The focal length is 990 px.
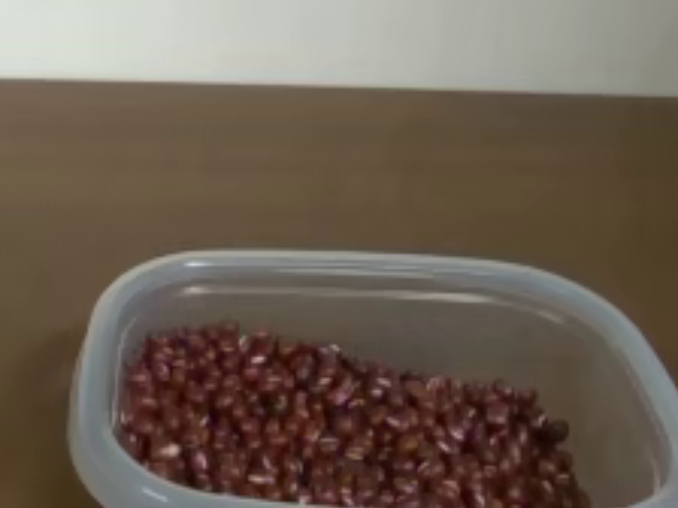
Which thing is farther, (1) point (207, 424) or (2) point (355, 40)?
(2) point (355, 40)

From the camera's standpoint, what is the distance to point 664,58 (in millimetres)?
655

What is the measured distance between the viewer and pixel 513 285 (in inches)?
12.68

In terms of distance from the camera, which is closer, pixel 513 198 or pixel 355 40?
pixel 513 198

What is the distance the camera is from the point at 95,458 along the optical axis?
0.768ft

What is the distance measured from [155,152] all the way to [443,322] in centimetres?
25.9

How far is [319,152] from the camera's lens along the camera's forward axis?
0.56 metres

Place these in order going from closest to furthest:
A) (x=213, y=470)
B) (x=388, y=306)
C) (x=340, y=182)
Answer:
(x=213, y=470), (x=388, y=306), (x=340, y=182)

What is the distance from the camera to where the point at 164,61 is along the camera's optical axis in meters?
0.61

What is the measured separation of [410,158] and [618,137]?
0.13 m

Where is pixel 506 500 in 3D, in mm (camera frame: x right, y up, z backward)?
(46, -71, -293)

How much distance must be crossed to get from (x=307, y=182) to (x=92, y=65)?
176 millimetres

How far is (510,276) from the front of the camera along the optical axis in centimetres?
32.2

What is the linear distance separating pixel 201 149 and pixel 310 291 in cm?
24.6

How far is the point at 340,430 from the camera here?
0.971 ft

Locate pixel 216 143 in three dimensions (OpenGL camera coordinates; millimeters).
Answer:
(-69, 62, -550)

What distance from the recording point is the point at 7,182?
0.49 m

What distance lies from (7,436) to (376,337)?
0.14 m

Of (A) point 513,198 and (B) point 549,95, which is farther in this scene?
(B) point 549,95

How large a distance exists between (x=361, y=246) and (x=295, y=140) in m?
0.11

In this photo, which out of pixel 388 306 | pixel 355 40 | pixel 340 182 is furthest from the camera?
pixel 355 40

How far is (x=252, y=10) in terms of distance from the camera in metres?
0.60

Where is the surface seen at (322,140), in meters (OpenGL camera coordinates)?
(-0.011, 0.064, -0.567)
